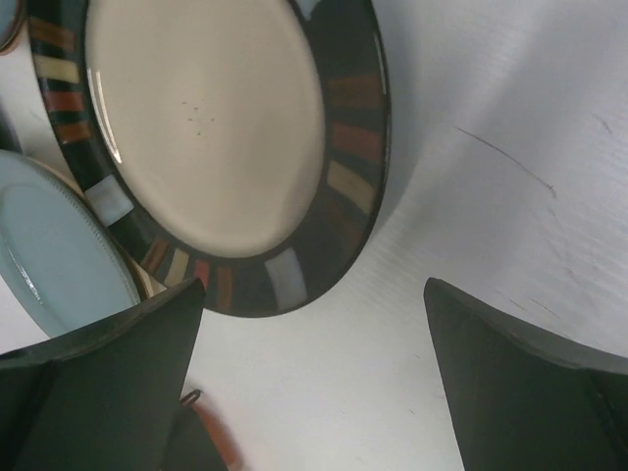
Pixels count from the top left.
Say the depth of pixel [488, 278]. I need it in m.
0.176 meters
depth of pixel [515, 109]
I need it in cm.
14.1 centimeters
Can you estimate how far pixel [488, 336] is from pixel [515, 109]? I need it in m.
0.092 meters
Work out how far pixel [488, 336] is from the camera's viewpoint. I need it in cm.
9.4 centimeters
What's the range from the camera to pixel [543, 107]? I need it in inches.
5.4 inches
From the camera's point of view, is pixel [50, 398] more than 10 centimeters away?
nope
